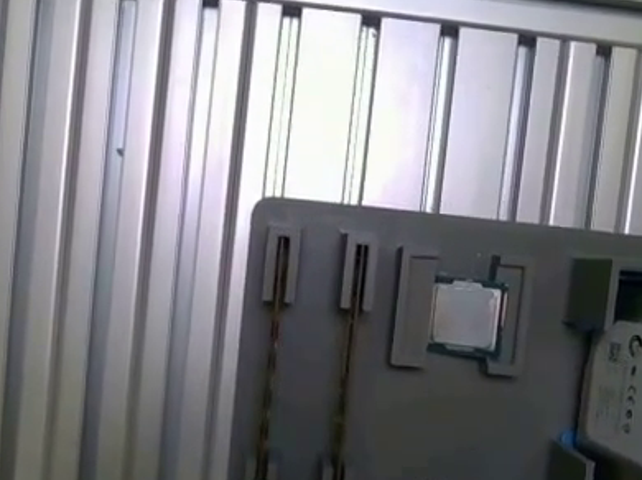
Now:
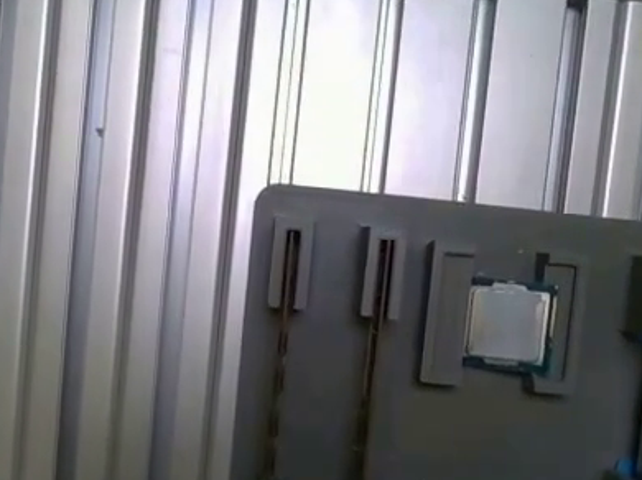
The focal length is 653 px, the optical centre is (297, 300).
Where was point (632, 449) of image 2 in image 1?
[573, 422]
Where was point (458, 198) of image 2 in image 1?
[425, 208]
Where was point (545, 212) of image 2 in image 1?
[498, 221]
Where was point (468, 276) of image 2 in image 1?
[432, 275]
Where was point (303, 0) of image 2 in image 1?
[293, 40]
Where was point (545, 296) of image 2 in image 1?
[497, 292]
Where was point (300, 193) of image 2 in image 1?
[290, 204]
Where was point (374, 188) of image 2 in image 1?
[353, 199]
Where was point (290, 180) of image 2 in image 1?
[282, 192]
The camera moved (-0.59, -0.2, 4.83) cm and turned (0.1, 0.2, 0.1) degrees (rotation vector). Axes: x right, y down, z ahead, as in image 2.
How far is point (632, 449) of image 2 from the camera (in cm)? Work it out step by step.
Match in image 1: (573, 422)
Lens distortion: small
Without the rotation = (573, 422) rotated by (-0.1, -0.2, -0.1) degrees = (571, 423)
Parallax in x = 571 - 632 = -61 px
Pixels from centre = 571 - 297 = 274 px
Depth = (focal length * move right - pixels from centre * move ahead) / parallax = (653 * (-0.59) - 274 * 4.83) / (-61) = (-385.27 - 1323.42) / (-61) = -1708.69 / (-61) = 28.0 cm
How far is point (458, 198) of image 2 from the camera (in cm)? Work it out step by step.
Match in image 1: (425, 208)
Lens distortion: small
Without the rotation = (425, 208) rotated by (-0.1, -0.2, -0.1) degrees = (422, 209)
Parallax in x = 422 - 458 = -36 px
Pixels from centre = 422 - 297 = 125 px
Depth = (focal length * move right - pixels from centre * move ahead) / parallax = (653 * (-0.59) - 125 * 4.83) / (-36) = (-385.27 - 603.75) / (-36) = -989.02 / (-36) = 27.5 cm
